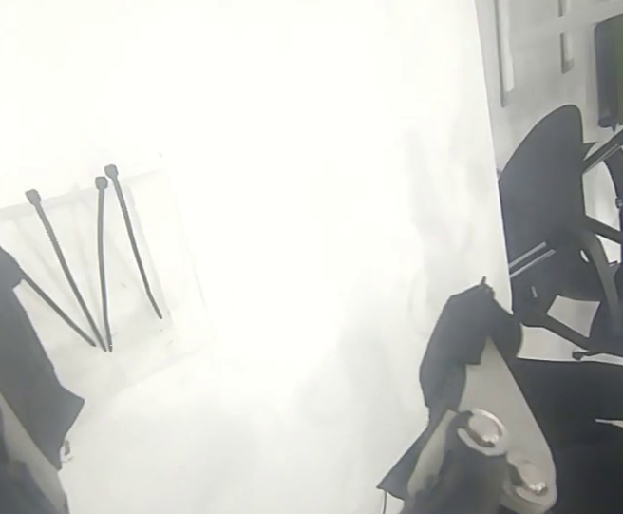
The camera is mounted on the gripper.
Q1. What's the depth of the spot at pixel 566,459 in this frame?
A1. 62.6cm

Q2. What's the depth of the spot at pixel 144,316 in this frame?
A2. 22.8cm

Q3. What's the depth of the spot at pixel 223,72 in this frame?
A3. 26.7cm

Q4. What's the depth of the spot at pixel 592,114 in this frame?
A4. 284.8cm

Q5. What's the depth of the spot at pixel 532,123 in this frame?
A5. 229.8cm

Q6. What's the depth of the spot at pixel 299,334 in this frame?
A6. 31.9cm

